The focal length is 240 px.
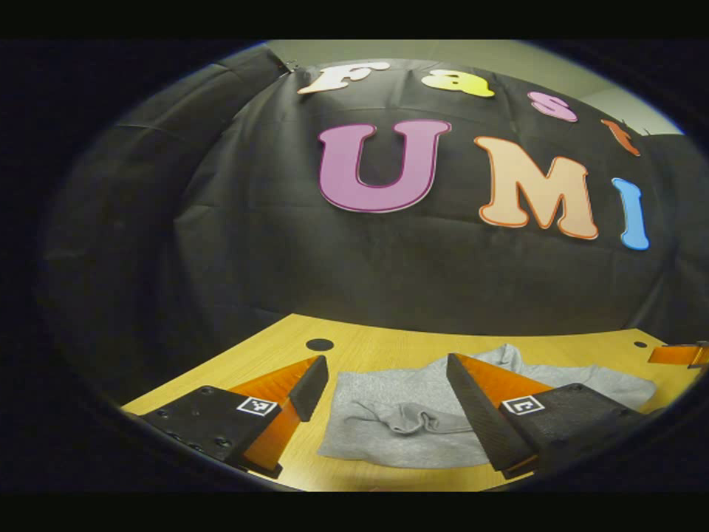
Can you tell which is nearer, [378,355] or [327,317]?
[378,355]

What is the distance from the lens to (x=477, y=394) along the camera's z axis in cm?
7.1

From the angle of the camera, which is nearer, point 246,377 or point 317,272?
point 246,377

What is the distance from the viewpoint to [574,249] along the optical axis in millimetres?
366

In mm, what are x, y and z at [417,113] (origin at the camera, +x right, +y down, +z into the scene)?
(127, -404, 426)

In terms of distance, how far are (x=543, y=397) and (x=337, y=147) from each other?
0.569 m

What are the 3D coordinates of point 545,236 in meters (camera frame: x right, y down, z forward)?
(0.420, -0.082, 0.397)

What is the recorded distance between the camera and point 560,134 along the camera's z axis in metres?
0.341

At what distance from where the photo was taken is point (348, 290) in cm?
53.7

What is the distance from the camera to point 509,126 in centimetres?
38.0

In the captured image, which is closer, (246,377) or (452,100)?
(246,377)

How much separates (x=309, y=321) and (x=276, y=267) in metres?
0.171

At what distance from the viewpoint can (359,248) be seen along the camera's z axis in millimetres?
516

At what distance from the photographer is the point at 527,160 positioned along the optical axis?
0.383 m

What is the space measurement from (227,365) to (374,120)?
622mm

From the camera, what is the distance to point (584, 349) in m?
0.329

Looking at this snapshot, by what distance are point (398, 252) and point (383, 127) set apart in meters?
0.332
